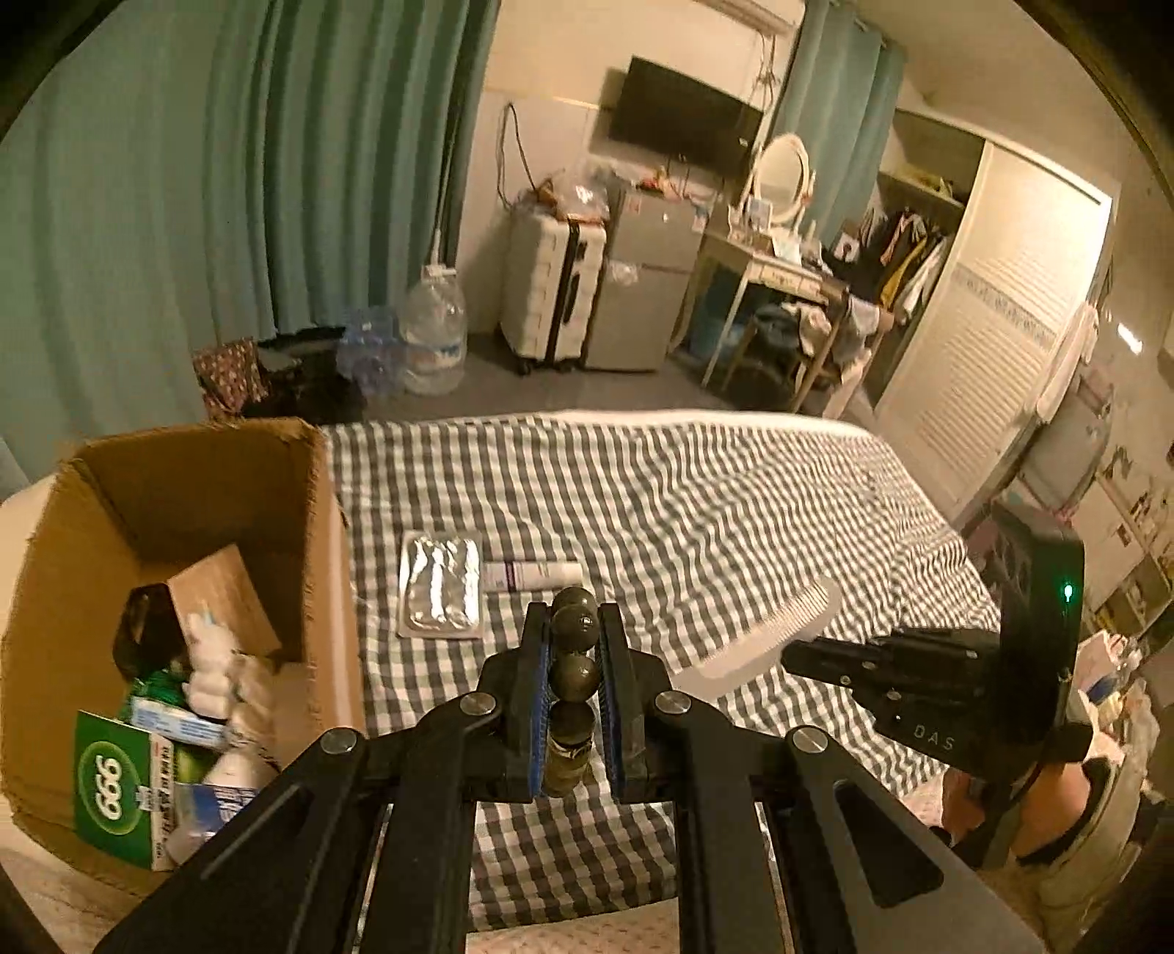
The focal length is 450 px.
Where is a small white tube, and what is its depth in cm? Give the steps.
Location: (499, 577)
Endpoints: (482, 576), (582, 576)
Span in pixels = 582 − 482 = 100 px
Real span ≈ 8.3 cm
Distance = focal length × real span ÷ span in pixels = 450 × 8.3 ÷ 100 = 37.4 cm
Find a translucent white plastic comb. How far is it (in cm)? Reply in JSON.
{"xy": [752, 654], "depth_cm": 20.9}
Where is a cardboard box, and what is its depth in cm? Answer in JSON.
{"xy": [263, 481], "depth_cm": 25.5}
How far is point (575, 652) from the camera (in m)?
0.110
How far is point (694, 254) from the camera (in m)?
1.551
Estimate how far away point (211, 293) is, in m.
1.055
